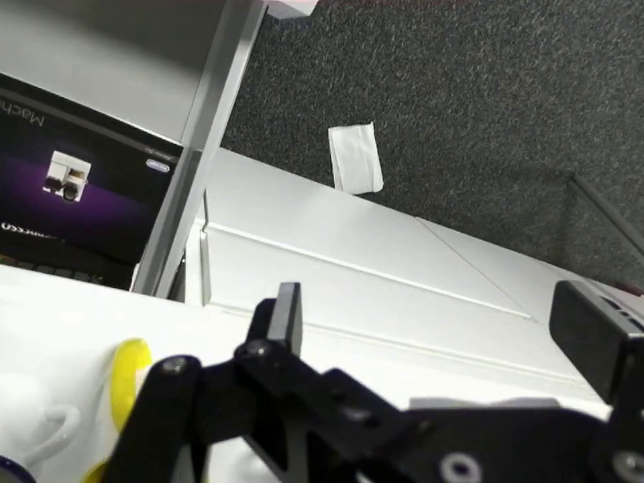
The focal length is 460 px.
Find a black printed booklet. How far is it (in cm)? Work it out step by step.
Pixel: (46, 170)
Opposite edges: (18, 234), (69, 101)
Size in the image = √((69 - 18)² + (234 - 101)²) = 142 px
Actual size ≈ 15.3 cm
Depth = focal length · actual size / size in the image = 460 · 15.3 / 142 = 49.6 cm
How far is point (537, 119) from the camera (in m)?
1.414
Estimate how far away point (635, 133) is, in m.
1.541
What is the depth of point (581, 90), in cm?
141.4
